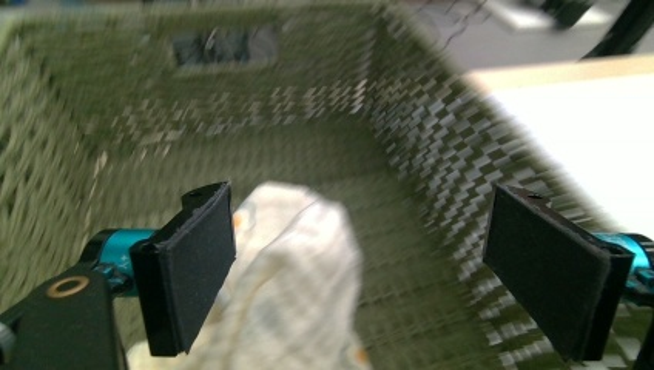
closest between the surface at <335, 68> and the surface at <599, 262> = the surface at <599, 262>
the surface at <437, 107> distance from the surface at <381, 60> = 8.6 cm
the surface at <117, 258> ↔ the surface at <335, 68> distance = 25.9 cm
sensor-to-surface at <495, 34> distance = 195.1 cm
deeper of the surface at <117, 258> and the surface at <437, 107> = the surface at <437, 107>
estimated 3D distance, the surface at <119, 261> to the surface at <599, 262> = 9.7 cm
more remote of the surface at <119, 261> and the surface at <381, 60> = the surface at <381, 60>
